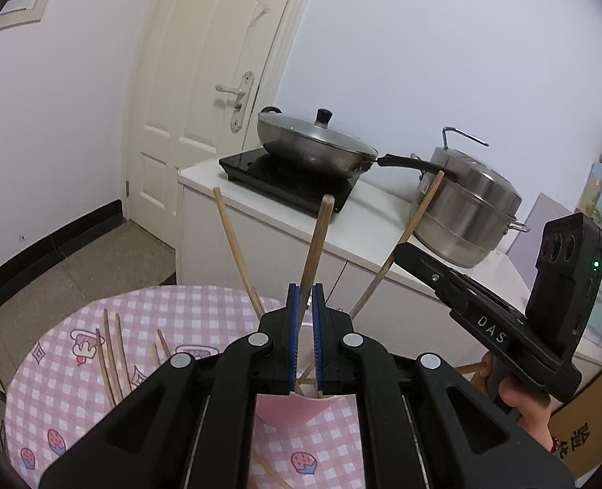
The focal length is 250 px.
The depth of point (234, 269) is 54.4 centimeters.
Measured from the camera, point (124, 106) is 102.4 centimeters away.
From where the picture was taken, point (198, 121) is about 94.8 centimeters away.
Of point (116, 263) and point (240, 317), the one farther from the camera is point (116, 263).
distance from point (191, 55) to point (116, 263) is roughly 113.3 centimeters
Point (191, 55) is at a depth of 80.0 centimeters.
